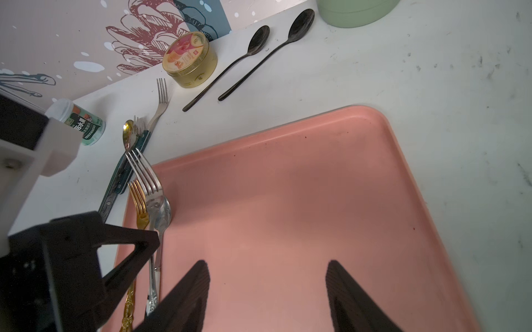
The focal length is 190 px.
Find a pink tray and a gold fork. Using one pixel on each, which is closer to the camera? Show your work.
Pink tray: at (300, 195), depth ≈ 22.5 cm
Gold fork: at (135, 190), depth ≈ 28.6 cm
Compare the depths: 22.5 < 28.6
Closer: pink tray
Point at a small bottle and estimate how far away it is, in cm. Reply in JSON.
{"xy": [63, 111], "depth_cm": 35.5}
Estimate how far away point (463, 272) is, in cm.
15.9
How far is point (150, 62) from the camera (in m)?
0.46
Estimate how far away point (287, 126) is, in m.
0.26
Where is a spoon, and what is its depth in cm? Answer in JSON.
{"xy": [302, 24], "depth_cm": 32.1}
